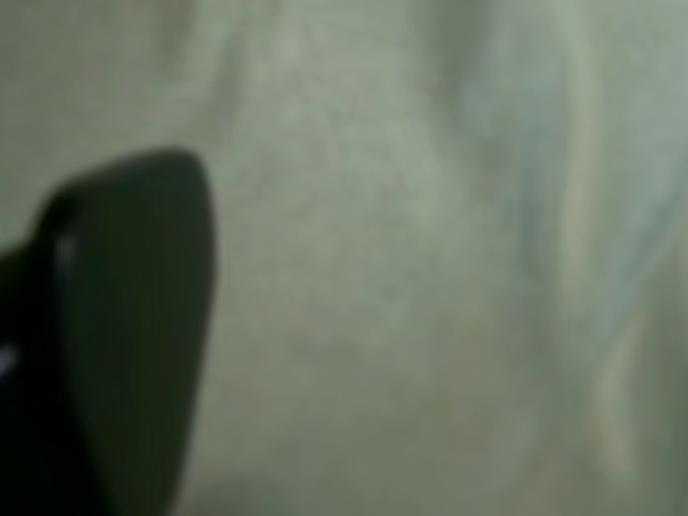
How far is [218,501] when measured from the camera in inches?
6.94

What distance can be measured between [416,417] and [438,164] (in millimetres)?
52

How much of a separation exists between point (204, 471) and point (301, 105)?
0.237 feet

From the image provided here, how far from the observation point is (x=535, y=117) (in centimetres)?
20.1

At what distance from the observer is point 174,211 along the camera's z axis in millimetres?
102

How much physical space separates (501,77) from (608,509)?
9.5cm

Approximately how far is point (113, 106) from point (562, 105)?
0.092 metres

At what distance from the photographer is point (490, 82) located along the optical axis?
20.0 centimetres

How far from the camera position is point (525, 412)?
0.634ft

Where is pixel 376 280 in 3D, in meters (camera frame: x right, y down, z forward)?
(0.007, 0.005, 0.188)

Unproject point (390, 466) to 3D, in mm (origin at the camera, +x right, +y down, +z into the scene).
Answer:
(10, 41, 185)

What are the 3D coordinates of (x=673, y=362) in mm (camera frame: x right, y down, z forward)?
(74, 23, 204)

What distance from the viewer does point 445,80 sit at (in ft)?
0.647

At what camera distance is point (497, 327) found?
0.194m

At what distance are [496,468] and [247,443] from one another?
5.1 cm

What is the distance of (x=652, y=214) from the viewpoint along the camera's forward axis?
0.206m

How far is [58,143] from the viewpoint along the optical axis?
177 mm
